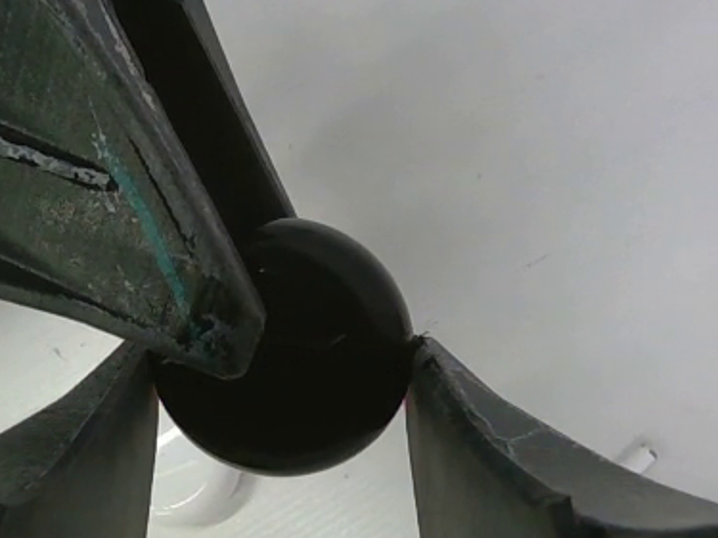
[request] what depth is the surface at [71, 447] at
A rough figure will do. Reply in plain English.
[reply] From where the picture was taken, the surface at [71, 447] is about 3 inches away.
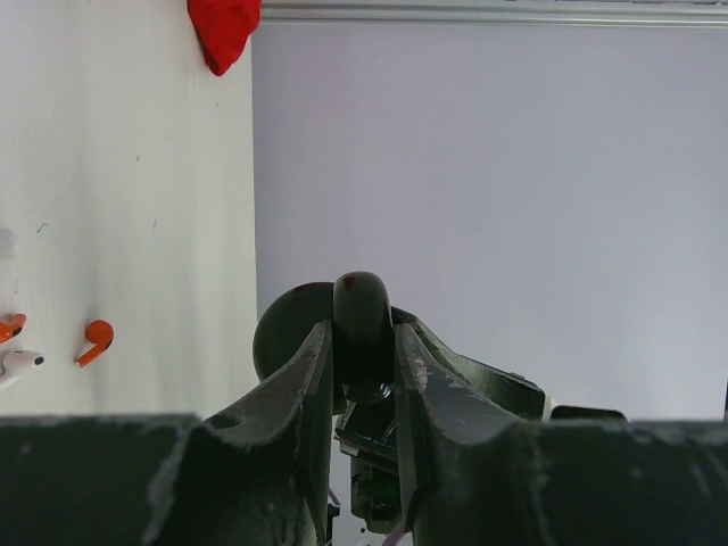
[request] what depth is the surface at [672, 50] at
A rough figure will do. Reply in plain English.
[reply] From where the picture was taken, the surface at [672, 50] is about 30 inches away.
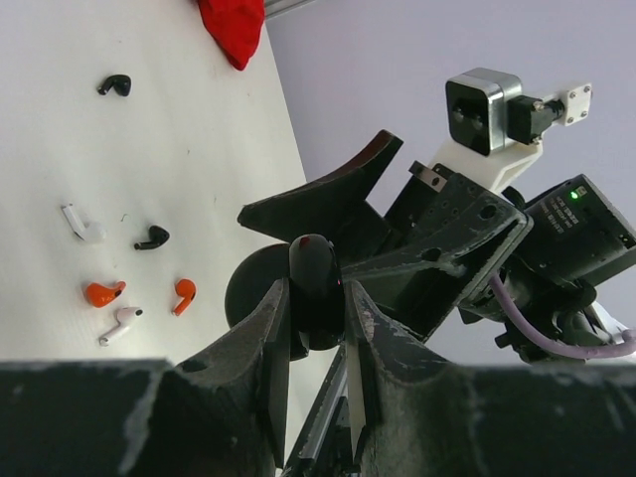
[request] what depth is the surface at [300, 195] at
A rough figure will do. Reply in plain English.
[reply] From where the picture was taken, the surface at [300, 195] is about 10 inches away.
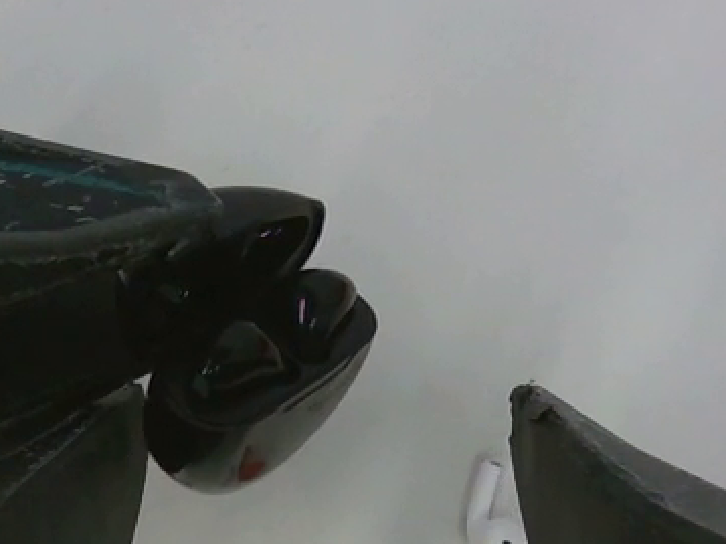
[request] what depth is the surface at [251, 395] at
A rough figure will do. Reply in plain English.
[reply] From where the picture was taken, the surface at [251, 395] is about 5 inches away.
